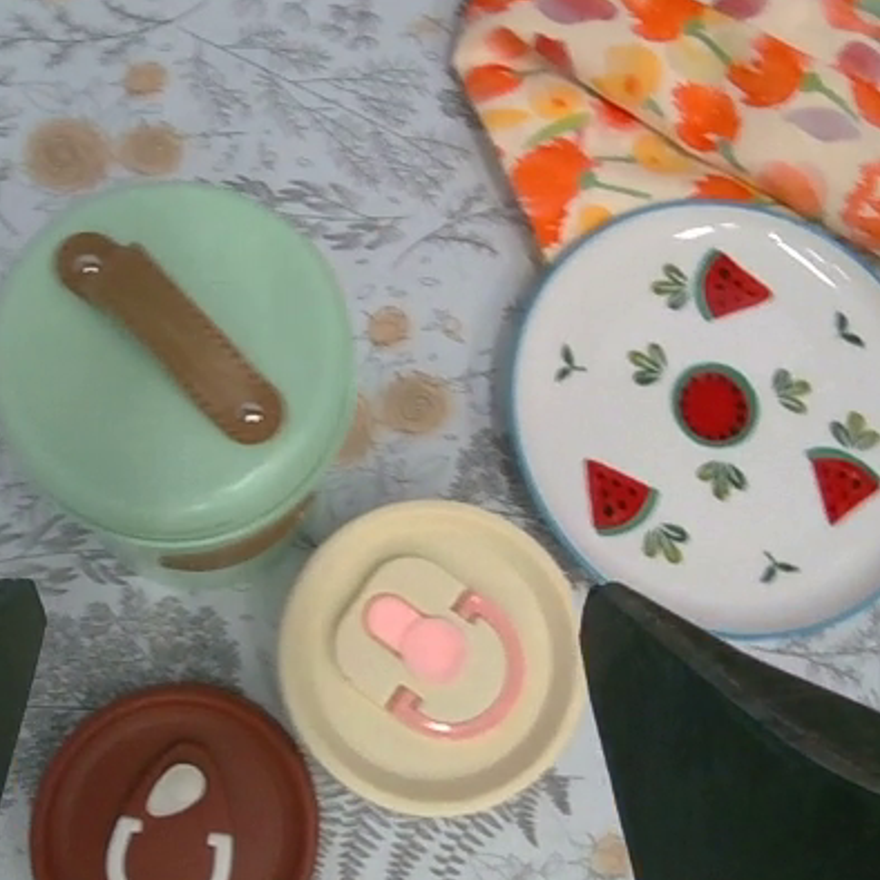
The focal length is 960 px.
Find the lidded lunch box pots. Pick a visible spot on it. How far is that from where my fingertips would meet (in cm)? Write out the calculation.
Where the fingertips would meet: pixel (312, 598), depth ≈ 14.9 cm
Lidded lunch box pots: pixel (173, 356), depth ≈ 25.8 cm
Forward = object depth - fingertip depth = 25.8 - 14.9 = 10.9 cm
Right of the fingertips ≈ -3.9 cm
Down from the fingertips ≈ -5.1 cm
Straight-line distance = √(forward² + right² + down²) = √(10.9² + (-3.9)² + (-5.1)²) = 12.7 cm
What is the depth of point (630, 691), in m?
0.13
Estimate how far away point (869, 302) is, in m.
0.45
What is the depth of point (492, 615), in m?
0.36
